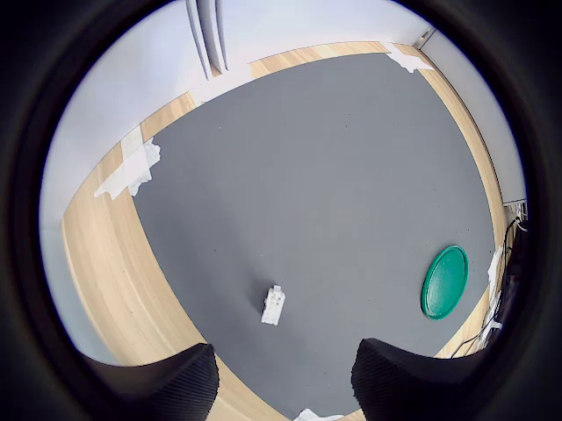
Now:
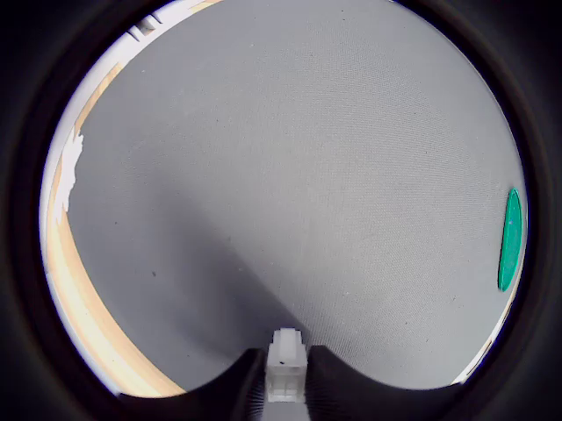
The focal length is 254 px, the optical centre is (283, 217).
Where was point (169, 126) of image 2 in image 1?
[240, 180]
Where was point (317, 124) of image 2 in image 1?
[308, 200]
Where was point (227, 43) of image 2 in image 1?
[276, 136]
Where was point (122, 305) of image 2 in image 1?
[180, 266]
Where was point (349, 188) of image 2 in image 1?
[315, 231]
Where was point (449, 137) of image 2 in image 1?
[380, 212]
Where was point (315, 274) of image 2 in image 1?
[293, 264]
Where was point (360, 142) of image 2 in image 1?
[325, 212]
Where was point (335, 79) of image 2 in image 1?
[323, 177]
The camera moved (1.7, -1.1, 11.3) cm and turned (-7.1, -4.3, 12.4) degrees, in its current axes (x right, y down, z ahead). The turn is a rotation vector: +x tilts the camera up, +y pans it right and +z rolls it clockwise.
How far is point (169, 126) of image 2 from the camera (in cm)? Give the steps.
In image 1: (240, 180)
Lens distortion: too large to triangulate
Estimated depth: about 8.1 cm
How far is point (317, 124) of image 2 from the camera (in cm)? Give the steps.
In image 1: (308, 200)
Lens distortion: too large to triangulate
Estimated depth: about 8.0 cm
